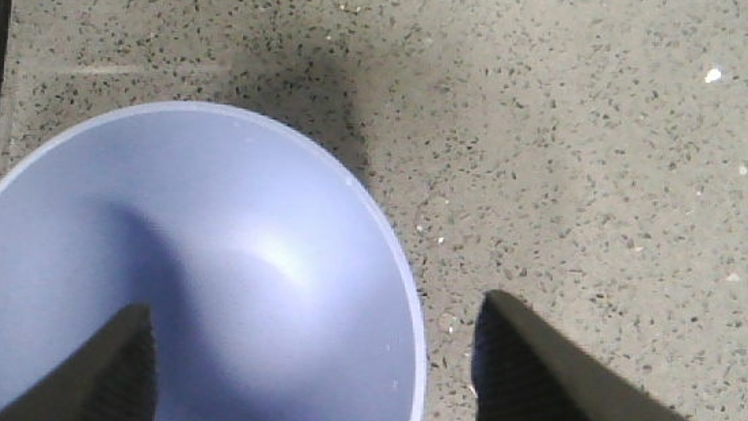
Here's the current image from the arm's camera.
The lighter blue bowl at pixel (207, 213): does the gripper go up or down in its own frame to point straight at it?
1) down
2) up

1

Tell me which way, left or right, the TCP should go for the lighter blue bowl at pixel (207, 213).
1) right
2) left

2

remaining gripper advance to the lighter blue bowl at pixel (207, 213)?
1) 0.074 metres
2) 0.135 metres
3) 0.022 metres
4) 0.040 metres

2

